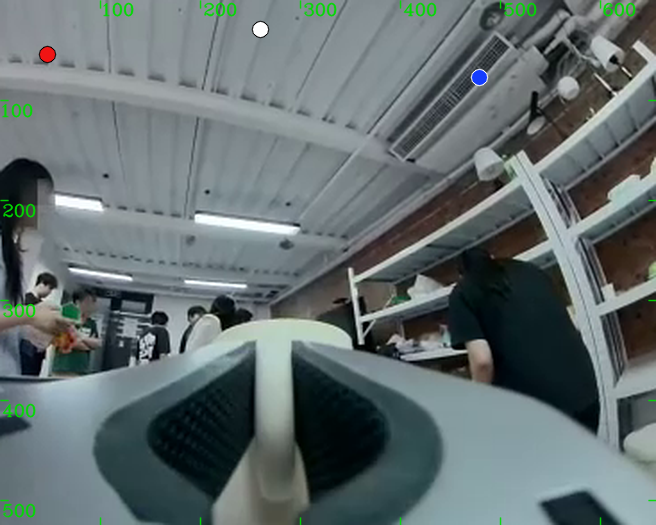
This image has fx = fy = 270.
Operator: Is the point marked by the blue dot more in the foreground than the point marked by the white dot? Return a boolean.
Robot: False
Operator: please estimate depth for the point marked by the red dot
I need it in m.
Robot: 0.95
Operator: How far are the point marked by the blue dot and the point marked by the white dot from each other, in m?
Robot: 1.68
